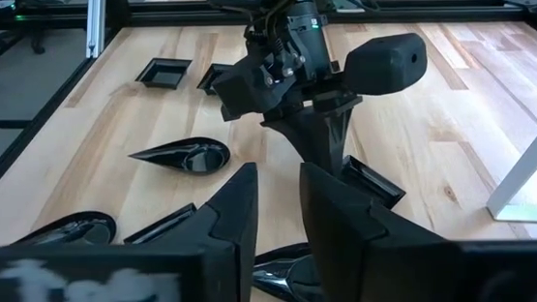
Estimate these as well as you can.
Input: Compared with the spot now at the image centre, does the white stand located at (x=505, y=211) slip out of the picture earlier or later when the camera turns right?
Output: later
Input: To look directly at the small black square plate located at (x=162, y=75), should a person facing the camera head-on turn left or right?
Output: right
